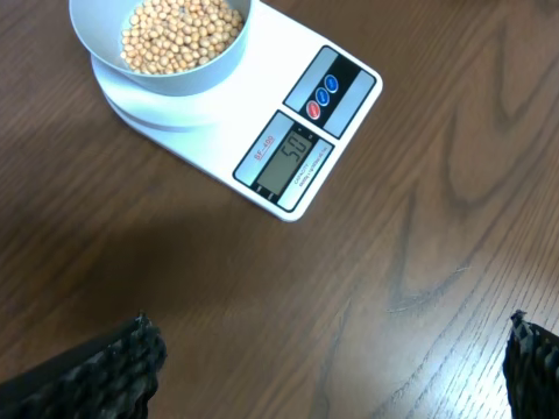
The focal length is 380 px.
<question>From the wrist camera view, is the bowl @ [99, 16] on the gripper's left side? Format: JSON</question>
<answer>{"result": true}</answer>
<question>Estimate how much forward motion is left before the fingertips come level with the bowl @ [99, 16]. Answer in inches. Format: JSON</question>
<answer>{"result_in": 8.8}</answer>
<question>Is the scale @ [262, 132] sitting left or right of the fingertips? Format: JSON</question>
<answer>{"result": "left"}</answer>
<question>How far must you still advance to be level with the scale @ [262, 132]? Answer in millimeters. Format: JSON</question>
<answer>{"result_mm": 227}</answer>
